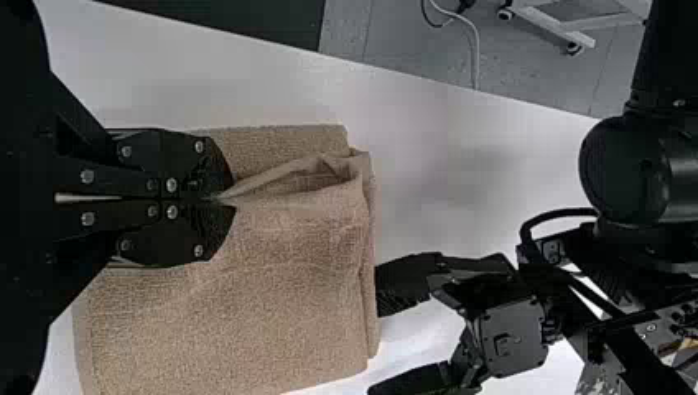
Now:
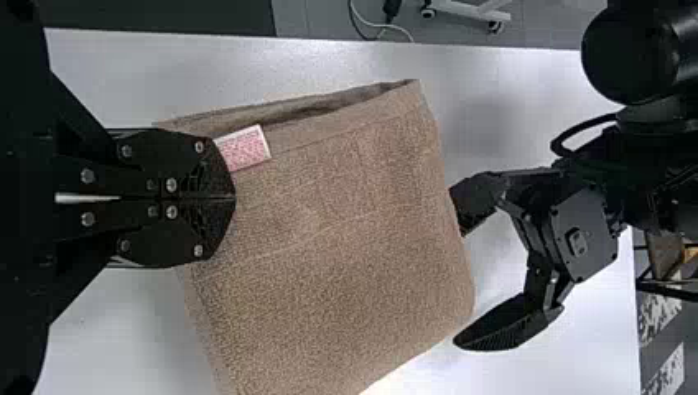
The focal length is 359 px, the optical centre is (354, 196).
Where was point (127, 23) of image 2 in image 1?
out of view
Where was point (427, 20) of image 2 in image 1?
[501, 21]
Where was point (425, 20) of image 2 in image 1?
[500, 21]
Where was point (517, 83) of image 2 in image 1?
[525, 140]
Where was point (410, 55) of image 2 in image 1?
[403, 85]
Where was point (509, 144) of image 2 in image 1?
[491, 201]
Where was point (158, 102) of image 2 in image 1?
[98, 79]
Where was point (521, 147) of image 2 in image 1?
[504, 207]
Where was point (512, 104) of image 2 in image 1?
[510, 161]
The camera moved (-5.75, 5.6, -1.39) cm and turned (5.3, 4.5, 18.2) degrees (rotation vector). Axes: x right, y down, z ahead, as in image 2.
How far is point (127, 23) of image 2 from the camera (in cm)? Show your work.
Same point in image 1: out of view, so can't triangulate
Depth by eye ~ 57.8 cm
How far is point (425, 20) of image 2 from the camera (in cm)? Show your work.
Same point in image 1: (500, 21)
Lens distortion: small
Corrected for the turn = (500, 21) rotated by (-5.3, -4.5, -18.2) degrees = (411, 34)
Shift in x = 411 - 425 = -14 px
Pixels from centre = 411 - 354 = 57 px
Depth = (focal length * move right - pixels from centre * move ahead) / shift = (359 * (-5.75) - 57 * (-1.39)) / (-14) = (-2064.25 - (-79.23)) / (-14) = -1985.02 / (-14) = 141.8 cm
